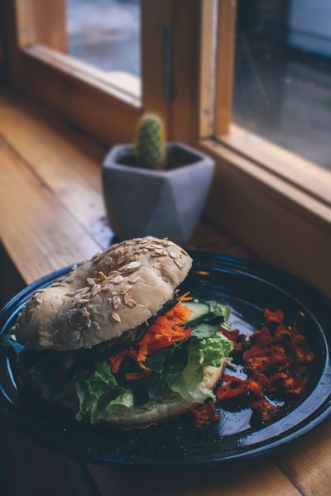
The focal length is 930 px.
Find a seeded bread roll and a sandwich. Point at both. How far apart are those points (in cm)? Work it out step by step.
Seeded bread roll: pixel (103, 296), depth ≈ 53.9 cm
Sandwich: pixel (124, 337), depth ≈ 54.0 cm
Difference in the image plane ≈ 2.7 cm
Depth difference = 54.0 − 53.9 = 0.1 cm
Distance = √(difference in the image plane² + depth difference²) = √(2.7² + 0.1²) = 2.7 cm
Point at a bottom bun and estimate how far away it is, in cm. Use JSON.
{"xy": [164, 405], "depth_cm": 53.8}
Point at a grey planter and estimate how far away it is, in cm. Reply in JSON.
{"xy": [155, 193], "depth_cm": 71.1}
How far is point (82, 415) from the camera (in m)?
0.530
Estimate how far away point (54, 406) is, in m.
0.546
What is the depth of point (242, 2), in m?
0.757
